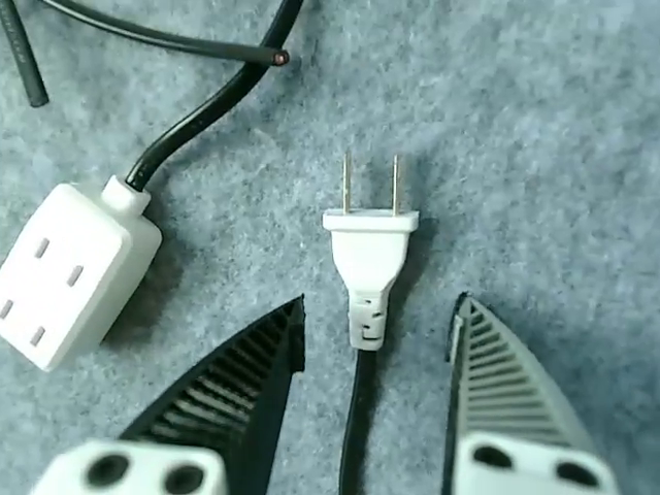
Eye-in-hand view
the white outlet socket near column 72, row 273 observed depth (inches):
4.8
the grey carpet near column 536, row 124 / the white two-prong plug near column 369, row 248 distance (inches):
2.0
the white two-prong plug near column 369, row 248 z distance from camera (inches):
4.6
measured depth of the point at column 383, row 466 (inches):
5.4
